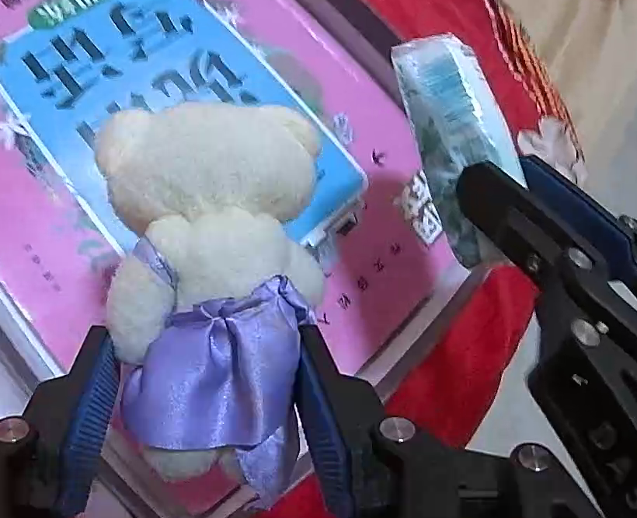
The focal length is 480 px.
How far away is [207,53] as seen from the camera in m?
0.213

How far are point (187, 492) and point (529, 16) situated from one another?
40.2 centimetres

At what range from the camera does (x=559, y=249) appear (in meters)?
0.117

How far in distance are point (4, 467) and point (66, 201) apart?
0.141m

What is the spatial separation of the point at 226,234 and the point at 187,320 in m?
0.022

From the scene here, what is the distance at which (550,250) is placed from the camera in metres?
0.116

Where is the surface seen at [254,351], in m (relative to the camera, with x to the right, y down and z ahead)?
(-0.013, 0.020, 0.102)

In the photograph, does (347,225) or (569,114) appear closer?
(347,225)

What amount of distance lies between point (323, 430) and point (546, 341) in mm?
50

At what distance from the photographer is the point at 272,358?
4.08 inches

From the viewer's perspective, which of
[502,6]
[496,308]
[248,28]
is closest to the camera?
[248,28]

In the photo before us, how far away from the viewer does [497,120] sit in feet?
0.465

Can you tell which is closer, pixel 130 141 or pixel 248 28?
pixel 130 141

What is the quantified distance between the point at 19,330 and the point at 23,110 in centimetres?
9.9

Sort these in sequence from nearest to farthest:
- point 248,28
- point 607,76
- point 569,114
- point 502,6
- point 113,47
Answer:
point 113,47, point 248,28, point 502,6, point 569,114, point 607,76

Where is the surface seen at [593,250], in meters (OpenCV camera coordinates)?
(0.075, -0.001, 0.114)

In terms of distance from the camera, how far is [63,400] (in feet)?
0.262

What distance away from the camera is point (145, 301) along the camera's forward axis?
10.2 centimetres

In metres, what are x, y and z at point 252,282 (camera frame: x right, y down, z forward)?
(-0.015, 0.005, 0.108)

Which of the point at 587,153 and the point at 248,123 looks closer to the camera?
the point at 248,123

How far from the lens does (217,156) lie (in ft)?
0.365

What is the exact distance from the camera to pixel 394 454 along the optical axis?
76 millimetres

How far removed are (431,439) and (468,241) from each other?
3.33 inches
